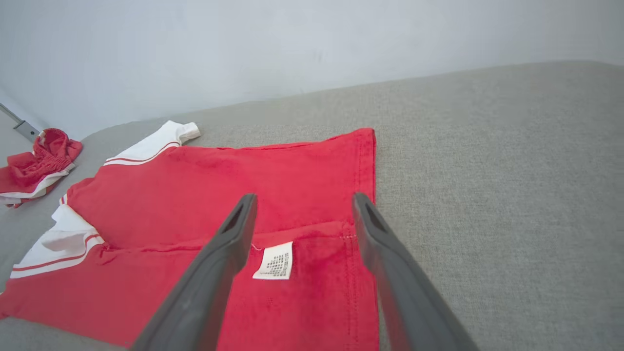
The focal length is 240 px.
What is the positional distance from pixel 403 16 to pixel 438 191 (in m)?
0.35

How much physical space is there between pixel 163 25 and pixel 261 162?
1.455 ft

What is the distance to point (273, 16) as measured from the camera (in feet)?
1.43

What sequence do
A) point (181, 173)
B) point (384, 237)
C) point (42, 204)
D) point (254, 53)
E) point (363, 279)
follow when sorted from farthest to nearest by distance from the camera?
point (254, 53)
point (42, 204)
point (181, 173)
point (363, 279)
point (384, 237)

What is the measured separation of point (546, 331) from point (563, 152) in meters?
0.15

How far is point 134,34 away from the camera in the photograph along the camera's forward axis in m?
0.51

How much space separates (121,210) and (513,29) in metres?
0.63

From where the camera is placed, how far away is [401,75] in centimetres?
46.8

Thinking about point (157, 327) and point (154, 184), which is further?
point (154, 184)

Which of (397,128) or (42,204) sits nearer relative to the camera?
(397,128)

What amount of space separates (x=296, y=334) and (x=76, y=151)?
57.0 cm

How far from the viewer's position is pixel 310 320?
15.1 centimetres

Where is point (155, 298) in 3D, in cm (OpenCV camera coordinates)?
(-12.5, 10.0, 18.9)

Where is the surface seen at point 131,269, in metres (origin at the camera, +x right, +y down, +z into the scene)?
(-0.162, 0.086, 0.211)

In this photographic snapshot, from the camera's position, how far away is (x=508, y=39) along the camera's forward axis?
38.9 centimetres

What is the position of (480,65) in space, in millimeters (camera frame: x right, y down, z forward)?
(309, -199, 426)

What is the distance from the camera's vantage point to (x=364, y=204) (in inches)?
3.82

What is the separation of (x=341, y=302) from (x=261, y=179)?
14.3 centimetres

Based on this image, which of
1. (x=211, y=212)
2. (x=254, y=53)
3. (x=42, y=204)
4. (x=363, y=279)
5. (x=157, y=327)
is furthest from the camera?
(x=254, y=53)

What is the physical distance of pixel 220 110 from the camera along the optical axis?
41.9 centimetres

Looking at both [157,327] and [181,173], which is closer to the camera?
[157,327]

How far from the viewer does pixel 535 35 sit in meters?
0.38

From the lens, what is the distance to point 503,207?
175mm
